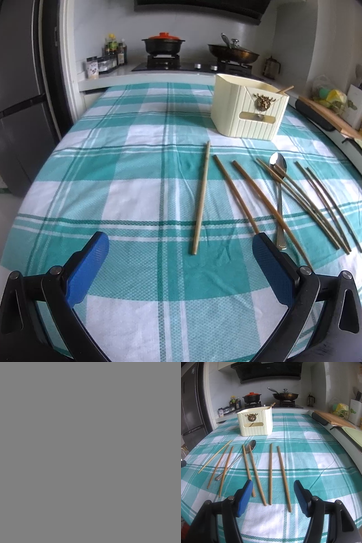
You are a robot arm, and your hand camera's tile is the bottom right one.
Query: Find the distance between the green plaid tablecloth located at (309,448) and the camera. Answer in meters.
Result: 0.300 m
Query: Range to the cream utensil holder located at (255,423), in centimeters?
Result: 37.9 cm
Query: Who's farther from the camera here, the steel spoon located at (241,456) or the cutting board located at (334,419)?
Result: the cutting board
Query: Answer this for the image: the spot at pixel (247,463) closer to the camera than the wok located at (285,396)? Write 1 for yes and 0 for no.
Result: 1
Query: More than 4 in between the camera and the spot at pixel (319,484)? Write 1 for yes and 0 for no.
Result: 1
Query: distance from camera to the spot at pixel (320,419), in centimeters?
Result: 48.1 cm
